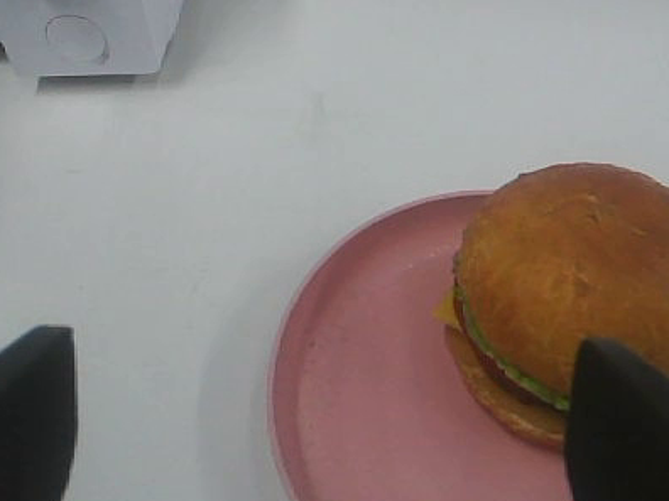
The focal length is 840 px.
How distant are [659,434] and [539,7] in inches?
19.23

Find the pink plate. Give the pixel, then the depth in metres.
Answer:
(365, 424), 0.369 metres

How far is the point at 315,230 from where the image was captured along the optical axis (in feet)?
1.449

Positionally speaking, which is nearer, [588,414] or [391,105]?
[588,414]

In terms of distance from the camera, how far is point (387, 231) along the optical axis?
0.410m

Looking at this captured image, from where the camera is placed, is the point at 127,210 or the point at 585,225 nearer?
the point at 585,225

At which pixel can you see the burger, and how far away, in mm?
(588, 301), 298 mm

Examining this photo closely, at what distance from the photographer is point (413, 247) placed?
0.415 metres

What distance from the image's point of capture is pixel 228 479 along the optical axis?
364 mm

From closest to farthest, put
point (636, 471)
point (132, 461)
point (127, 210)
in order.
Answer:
1. point (636, 471)
2. point (132, 461)
3. point (127, 210)

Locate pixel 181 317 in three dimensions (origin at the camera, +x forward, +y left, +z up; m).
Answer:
(0.415, 0.074, -0.032)

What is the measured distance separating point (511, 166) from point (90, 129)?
25.1 cm

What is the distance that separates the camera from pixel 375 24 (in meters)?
0.544

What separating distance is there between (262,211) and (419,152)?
0.095 metres

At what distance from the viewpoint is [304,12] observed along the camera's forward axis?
557 millimetres

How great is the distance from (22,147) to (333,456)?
276 mm

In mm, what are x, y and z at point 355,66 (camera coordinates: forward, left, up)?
(520, -13, 115)

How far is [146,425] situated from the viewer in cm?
38.3

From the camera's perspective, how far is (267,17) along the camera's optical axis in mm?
557
